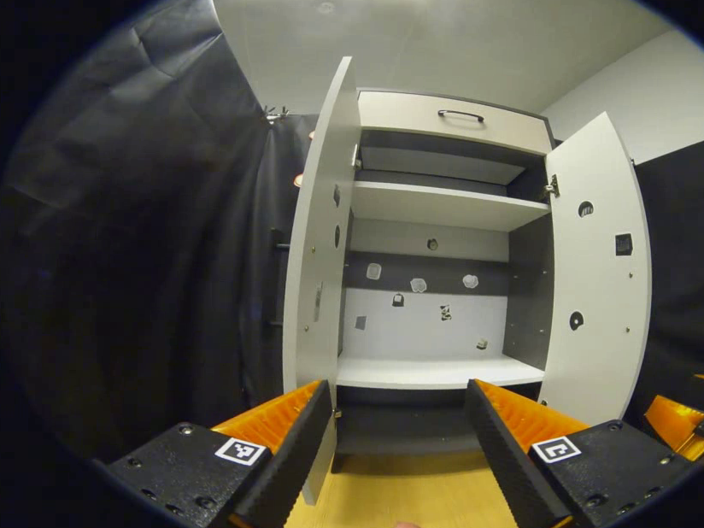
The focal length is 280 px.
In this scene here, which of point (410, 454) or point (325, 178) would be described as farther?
point (410, 454)

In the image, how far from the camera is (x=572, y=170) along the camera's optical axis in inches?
14.93

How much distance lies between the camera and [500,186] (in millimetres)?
743

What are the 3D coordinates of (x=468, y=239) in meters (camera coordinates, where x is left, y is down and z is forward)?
(-0.344, -0.083, 0.754)

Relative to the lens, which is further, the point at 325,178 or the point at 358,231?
the point at 358,231

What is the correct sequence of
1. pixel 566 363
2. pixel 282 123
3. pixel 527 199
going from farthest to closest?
1. pixel 282 123
2. pixel 527 199
3. pixel 566 363

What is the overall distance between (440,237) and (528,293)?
314mm

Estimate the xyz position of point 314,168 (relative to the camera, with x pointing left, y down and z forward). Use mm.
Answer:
(43, -115, 277)

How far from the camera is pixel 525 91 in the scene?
1331 mm

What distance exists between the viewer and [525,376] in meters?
0.467

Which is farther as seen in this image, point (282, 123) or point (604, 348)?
point (282, 123)

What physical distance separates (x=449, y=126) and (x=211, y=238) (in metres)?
0.735

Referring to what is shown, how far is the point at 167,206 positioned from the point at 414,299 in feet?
2.377

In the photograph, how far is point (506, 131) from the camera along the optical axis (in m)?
0.497

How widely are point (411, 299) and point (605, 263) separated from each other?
1.763 ft

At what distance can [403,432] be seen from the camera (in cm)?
57.4

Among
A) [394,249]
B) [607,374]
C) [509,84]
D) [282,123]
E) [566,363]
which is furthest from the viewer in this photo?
[509,84]

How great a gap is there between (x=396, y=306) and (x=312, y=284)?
1.666 ft

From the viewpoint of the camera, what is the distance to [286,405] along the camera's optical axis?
119mm

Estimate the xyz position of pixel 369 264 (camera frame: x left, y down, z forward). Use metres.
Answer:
(-0.050, 0.001, 0.785)

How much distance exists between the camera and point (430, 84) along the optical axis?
153.1 centimetres

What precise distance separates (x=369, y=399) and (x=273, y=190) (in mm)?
874

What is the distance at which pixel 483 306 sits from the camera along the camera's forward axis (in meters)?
0.742
